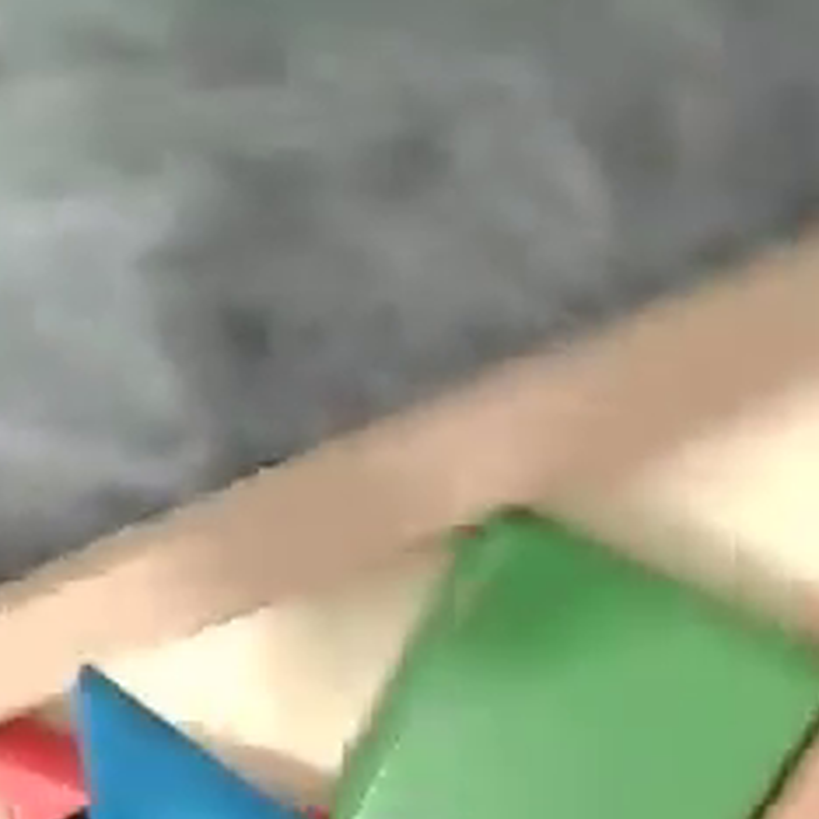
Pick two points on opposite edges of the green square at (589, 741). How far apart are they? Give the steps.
True span ~ 3.7 cm
Endpoints: (406, 658), (754, 816)
Span in the image = sqrt((754 - 406)**2 + (816 - 658)**2) = 382 px
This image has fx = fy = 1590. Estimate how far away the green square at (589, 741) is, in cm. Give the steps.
Depth = focal length * true span / span in the image = 1590 * 3.7 / 382 = 15.4 cm
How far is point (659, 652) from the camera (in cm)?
14.6
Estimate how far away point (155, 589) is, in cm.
14.8
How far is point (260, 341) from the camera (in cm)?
14.5
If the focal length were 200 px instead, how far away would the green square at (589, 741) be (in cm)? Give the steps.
Depth = focal length * true span / span in the image = 200 * 3.7 / 382 = 1.9 cm
